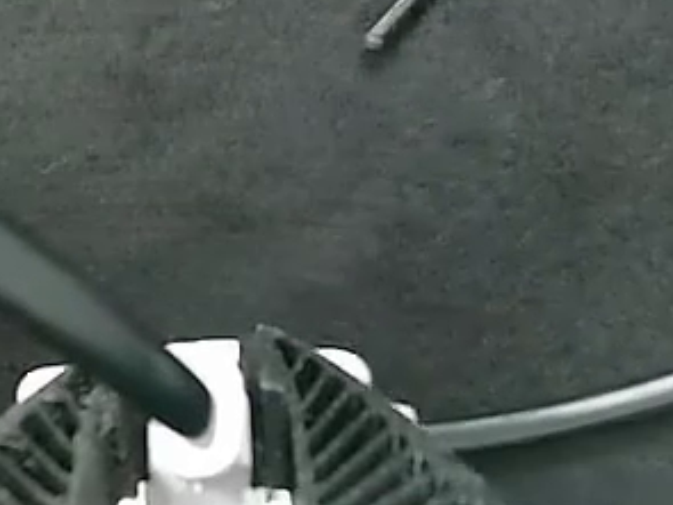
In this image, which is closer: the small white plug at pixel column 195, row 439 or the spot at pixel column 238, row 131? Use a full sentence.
Between the spot at pixel column 238, row 131 and the small white plug at pixel column 195, row 439, the nearer to the camera turns out to be the small white plug at pixel column 195, row 439.
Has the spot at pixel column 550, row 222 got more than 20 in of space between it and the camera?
No.
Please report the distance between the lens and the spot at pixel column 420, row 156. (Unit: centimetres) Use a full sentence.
The z-distance from the camera to the spot at pixel column 420, row 156 is 17.7 cm.
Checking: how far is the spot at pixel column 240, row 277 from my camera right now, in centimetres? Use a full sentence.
In this image, the depth of the spot at pixel column 240, row 277 is roughly 16.8 cm.
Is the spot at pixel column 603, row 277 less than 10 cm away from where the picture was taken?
No.
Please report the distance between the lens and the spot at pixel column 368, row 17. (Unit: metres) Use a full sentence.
In camera coordinates, the spot at pixel column 368, row 17 has a depth of 0.182 m.
